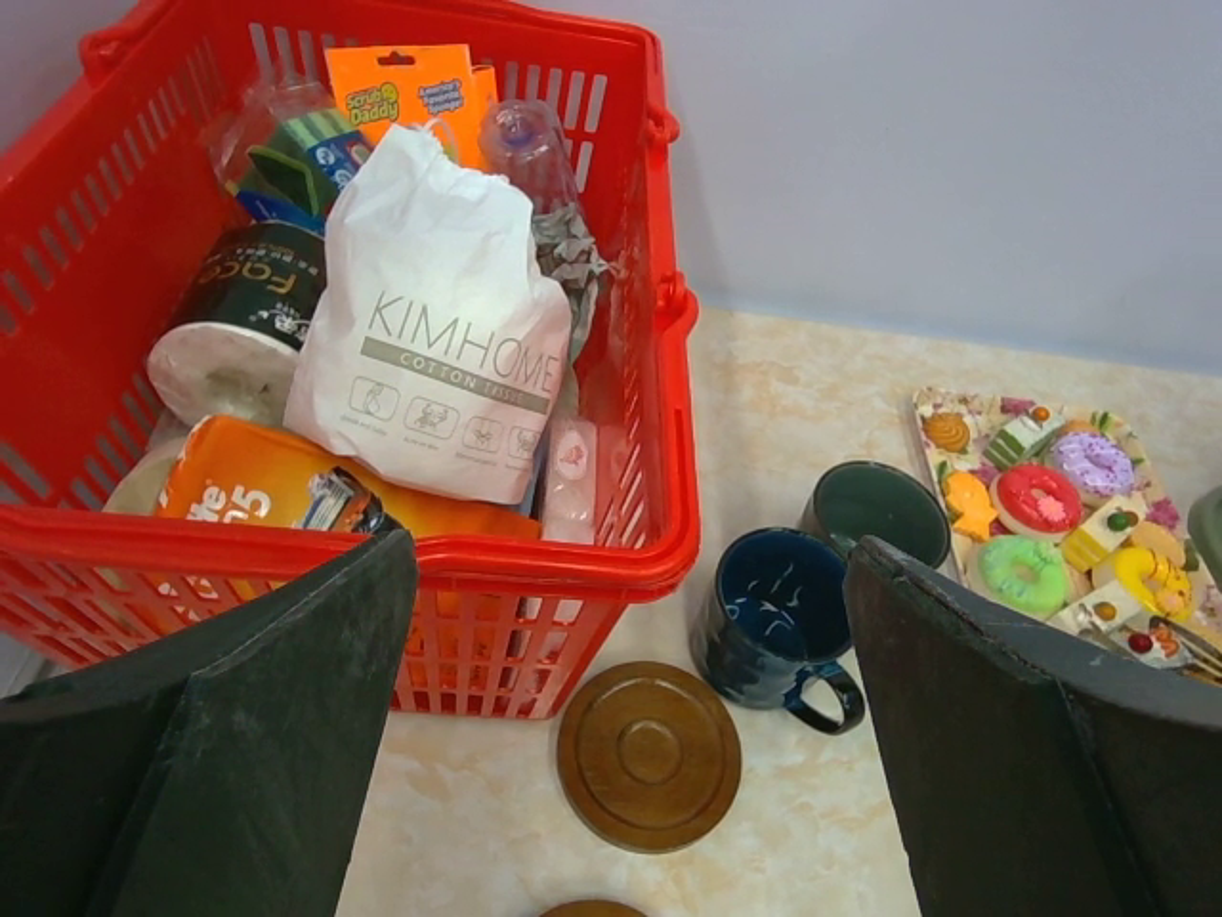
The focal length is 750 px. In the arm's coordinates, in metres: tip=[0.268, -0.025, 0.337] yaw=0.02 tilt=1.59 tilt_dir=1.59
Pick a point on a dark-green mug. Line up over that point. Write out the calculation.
Dark-green mug: pixel (863, 497)
Going straight down, the gripper lands at: (537, 898)
Error right in the picture ≈ 0.200 m
Error up in the picture ≈ 0.232 m
Picture right, in the arm's axes = (cos(yaw), sin(yaw)) = (cos(0.02), sin(0.02)) = (1.000, 0.020)
Picture up, in the arm's axes = (-sin(yaw), cos(yaw)) = (-0.020, 1.000)
Move = error right * picture right + error up * picture up = 0.200 * (1.000, 0.020) + 0.232 * (-0.020, 1.000) = (0.195, 0.236) m
Goal = tip + move = (0.268, -0.025) + (0.195, 0.236) = (0.463, 0.211) m
Distance to move = sqrt(0.195^2 + 0.236^2) = 0.306 m
Lined up before the move (within 0.02 m)? 0.306 >= 0.02, so no
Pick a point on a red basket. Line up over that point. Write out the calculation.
Red basket: pixel (111, 205)
Going straight down, the gripper lands at: (537, 898)
Error right in the picture ≈ -0.266 m
Error up in the picture ≈ 0.284 m
Picture right, in the arm's axes = (cos(yaw), sin(yaw)) = (cos(0.02), sin(0.02)) = (1.000, 0.020)
Picture up, in the arm's axes = (-sin(yaw), cos(yaw)) = (-0.020, 1.000)
Move = error right * picture right + error up * picture up = -0.266 * (1.000, 0.020) + 0.284 * (-0.020, 1.000) = (-0.272, 0.279) m
Goal = tip + move = (0.268, -0.025) + (-0.272, 0.279) = (-0.004, 0.254) m
Distance to move = sqrt((-0.272)^2 + 0.279^2) = 0.390 m
Lined up before the move (within 0.02 m)? 0.390 >= 0.02, so no
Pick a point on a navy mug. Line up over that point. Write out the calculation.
Navy mug: pixel (795, 593)
Going straight down, the gripper lands at: (537, 898)
Error right in the picture ≈ 0.151 m
Error up in the picture ≈ 0.172 m
Picture right, in the arm's axes = (cos(yaw), sin(yaw)) = (cos(0.02), sin(0.02)) = (1.000, 0.020)
Picture up, in the arm's axes = (-sin(yaw), cos(yaw)) = (-0.020, 1.000)
Move = error right * picture right + error up * picture up = 0.151 * (1.000, 0.020) + 0.172 * (-0.020, 1.000) = (0.148, 0.175) m
Goal = tip + move = (0.268, -0.025) + (0.148, 0.175) = (0.416, 0.150) m
Distance to move = sqrt(0.148^2 + 0.175^2) = 0.229 m
Lined up before the move (within 0.02 m)? 0.229 >= 0.02, so no
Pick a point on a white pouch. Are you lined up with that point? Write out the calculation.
White pouch: pixel (430, 371)
Going straight down, the gripper lands at: (537, 898)
Error right in the picture ≈ -0.074 m
Error up in the picture ≈ 0.171 m
Picture right, in the arm's axes = (cos(yaw), sin(yaw)) = (cos(0.02), sin(0.02)) = (1.000, 0.020)
Picture up, in the arm's axes = (-sin(yaw), cos(yaw)) = (-0.020, 1.000)
Move = error right * picture right + error up * picture up = -0.074 * (1.000, 0.020) + 0.171 * (-0.020, 1.000) = (-0.077, 0.170) m
Goal = tip + move = (0.268, -0.025) + (-0.077, 0.170) = (0.191, 0.145) m
Distance to move = sqrt((-0.077)^2 + 0.170^2) = 0.187 m
Lined up (within 0.02 m)? 0.187 >= 0.02, so no
